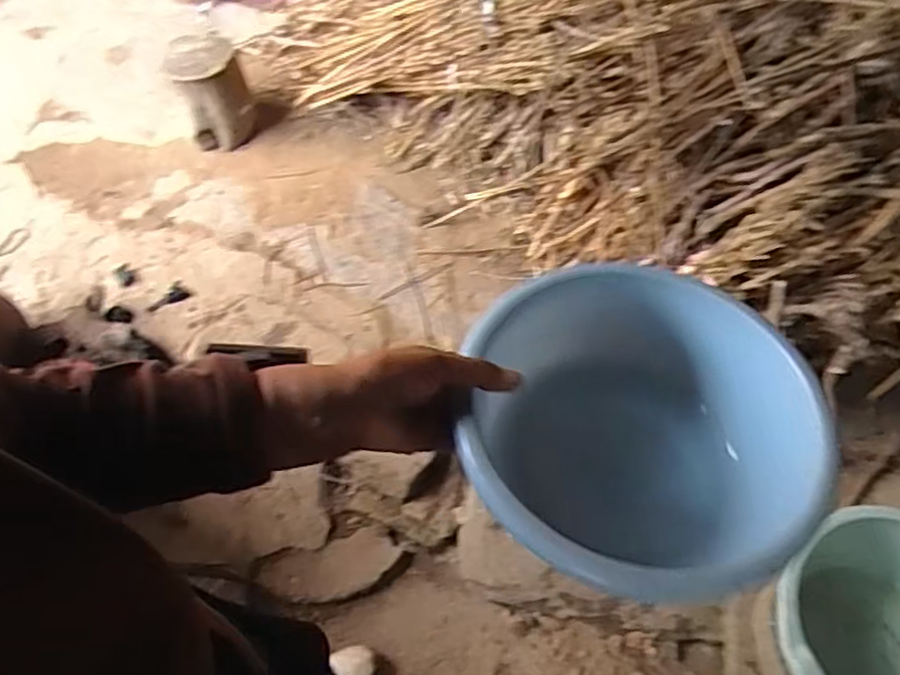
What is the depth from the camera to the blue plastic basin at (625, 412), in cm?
50.7
